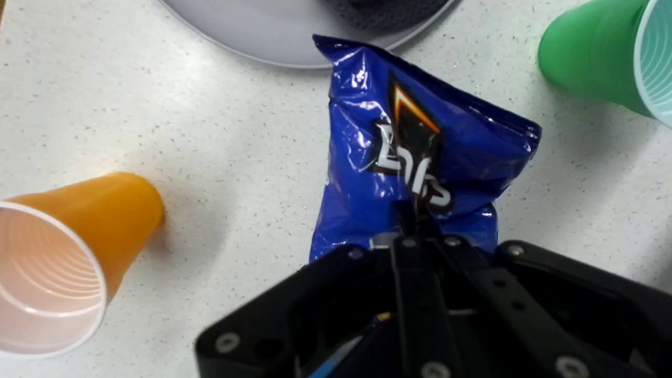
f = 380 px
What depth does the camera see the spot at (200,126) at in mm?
294 mm.
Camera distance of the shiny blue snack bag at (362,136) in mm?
161 mm.
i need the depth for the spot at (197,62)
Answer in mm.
281 mm.
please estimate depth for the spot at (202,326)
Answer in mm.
346 mm.
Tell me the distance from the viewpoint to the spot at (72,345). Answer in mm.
208 mm.
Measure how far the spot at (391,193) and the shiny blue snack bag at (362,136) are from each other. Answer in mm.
27 mm.
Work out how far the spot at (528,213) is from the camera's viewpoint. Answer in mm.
328 mm.
